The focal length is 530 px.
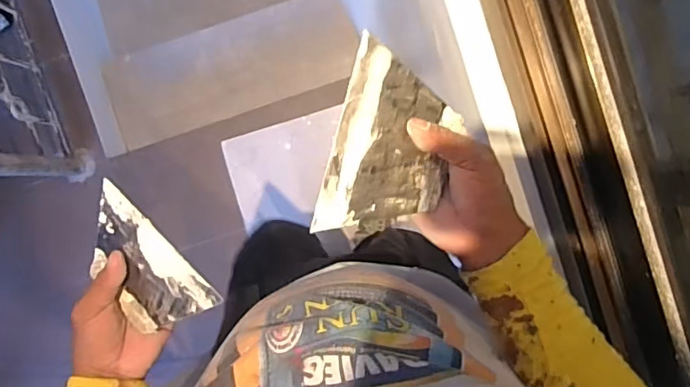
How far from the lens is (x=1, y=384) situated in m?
1.679

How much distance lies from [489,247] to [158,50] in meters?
1.539

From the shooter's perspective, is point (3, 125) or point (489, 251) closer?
point (489, 251)

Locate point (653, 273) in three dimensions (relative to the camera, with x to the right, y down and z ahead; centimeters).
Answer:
(24.9, 6.4, 42.4)

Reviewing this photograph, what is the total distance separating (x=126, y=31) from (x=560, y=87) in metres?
1.934

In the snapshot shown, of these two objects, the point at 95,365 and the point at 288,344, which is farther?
the point at 95,365

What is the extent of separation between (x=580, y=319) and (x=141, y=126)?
1562 mm

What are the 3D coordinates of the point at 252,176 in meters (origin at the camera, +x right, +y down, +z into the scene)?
(-0.266, -0.048, 1.520)

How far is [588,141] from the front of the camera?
0.475 meters

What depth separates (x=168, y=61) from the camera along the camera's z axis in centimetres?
168.5

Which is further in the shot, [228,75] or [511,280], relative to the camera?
[228,75]

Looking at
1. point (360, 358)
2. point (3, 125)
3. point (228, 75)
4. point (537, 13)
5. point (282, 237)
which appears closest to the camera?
point (360, 358)

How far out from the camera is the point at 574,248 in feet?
1.630

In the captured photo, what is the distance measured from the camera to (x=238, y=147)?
59.86 inches

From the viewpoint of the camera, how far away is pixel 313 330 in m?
0.369

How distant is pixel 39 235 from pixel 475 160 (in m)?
1.658

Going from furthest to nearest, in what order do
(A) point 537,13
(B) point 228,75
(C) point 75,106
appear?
(B) point 228,75 > (C) point 75,106 > (A) point 537,13

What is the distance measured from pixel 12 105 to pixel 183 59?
526 millimetres

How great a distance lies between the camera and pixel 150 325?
49.6 cm

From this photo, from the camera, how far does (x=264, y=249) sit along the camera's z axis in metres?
0.789

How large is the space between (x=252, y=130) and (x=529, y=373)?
4.051ft

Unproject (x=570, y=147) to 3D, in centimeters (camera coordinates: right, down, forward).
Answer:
(20.3, -4.1, 47.3)

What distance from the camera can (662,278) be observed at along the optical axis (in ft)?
1.379
